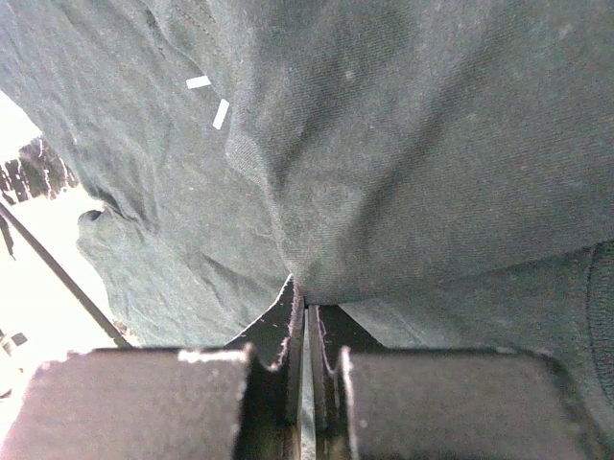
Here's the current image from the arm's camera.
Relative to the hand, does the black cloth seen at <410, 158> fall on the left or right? Looks like right.
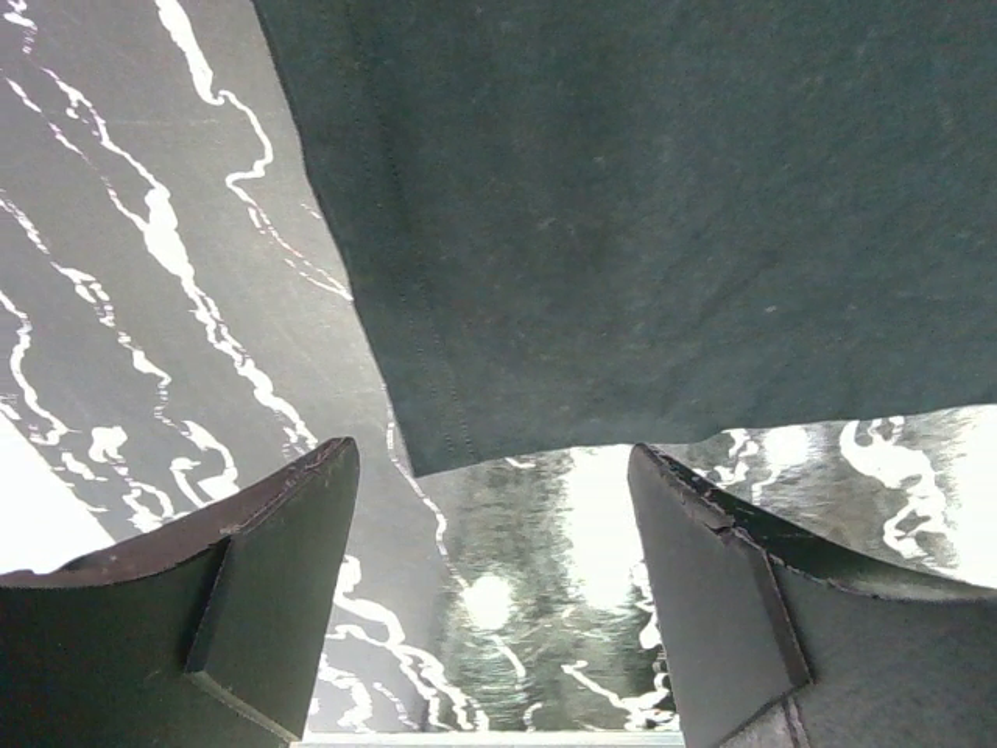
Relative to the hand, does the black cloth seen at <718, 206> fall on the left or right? Looks like right.
